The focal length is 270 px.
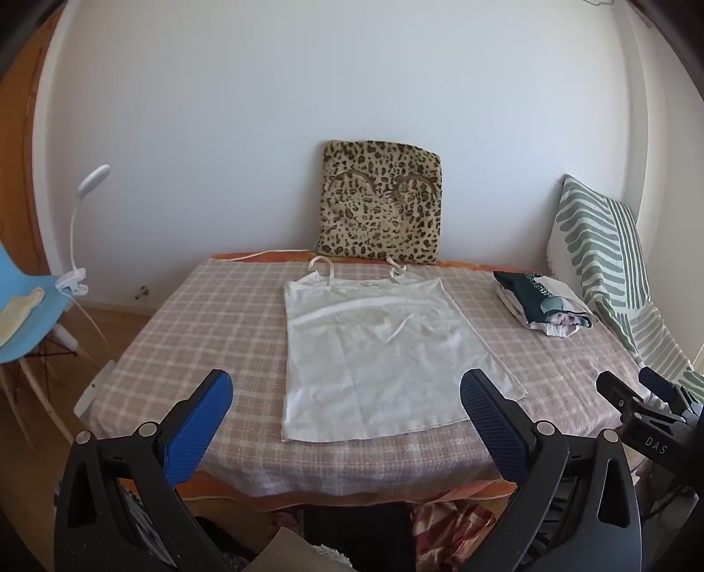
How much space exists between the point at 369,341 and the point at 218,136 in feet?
2.686

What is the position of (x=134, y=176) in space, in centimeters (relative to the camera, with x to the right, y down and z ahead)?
(-87.4, -47.1, 78.1)

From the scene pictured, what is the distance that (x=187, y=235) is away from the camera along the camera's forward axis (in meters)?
0.897

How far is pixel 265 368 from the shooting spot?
0.402 metres

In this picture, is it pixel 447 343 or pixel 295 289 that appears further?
pixel 295 289

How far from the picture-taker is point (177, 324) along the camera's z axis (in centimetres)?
48.3

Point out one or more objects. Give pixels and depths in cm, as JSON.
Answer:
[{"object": "checked table", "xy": [198, 317], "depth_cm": 50.9}, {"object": "leopard cushion", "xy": [380, 203], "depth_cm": 77.3}]

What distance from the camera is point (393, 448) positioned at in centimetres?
29.0

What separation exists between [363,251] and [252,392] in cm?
54.8

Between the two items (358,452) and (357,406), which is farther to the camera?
(357,406)

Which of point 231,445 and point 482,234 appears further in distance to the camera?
point 482,234

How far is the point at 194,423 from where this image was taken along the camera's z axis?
0.233 ft

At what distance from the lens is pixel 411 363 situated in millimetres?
422

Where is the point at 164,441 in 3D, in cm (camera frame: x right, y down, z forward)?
(-5.3, 4.3, 5.6)

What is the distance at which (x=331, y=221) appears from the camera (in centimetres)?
79.4

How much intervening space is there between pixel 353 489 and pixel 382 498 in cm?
5.7

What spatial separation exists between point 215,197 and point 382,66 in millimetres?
711

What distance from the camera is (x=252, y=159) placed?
775 millimetres
